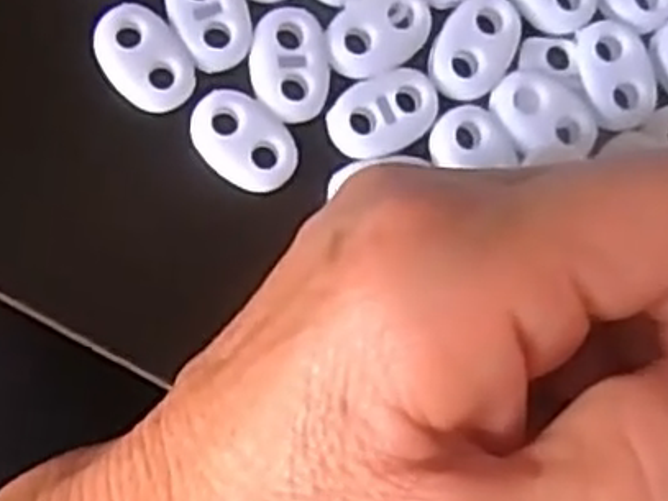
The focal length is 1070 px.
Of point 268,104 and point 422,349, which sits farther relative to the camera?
point 268,104

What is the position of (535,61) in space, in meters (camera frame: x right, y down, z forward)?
(0.040, -0.038, 0.228)

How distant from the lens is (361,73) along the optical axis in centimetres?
21.9

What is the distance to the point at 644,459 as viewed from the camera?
0.474 ft

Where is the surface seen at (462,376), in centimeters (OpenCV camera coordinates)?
(1.7, 1.7, 14.4)

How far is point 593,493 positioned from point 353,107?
10.1 cm

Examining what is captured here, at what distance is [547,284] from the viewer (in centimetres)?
14.6

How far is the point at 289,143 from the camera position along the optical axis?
0.705ft

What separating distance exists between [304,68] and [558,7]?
5.4cm

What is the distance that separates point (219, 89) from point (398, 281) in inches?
3.29

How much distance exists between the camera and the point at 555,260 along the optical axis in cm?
14.7

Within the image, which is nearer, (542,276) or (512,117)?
(542,276)

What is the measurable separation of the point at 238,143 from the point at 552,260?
0.276 feet

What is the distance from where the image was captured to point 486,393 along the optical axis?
0.482 feet

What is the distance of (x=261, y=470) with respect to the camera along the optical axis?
15.3 cm

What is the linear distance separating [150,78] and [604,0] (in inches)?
3.73

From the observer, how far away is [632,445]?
0.478 feet

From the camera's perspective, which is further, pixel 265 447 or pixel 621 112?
pixel 621 112

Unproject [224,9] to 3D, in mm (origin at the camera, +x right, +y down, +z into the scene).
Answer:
(-22, -48, 214)

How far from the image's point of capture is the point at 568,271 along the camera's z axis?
147 millimetres

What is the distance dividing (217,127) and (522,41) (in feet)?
0.215
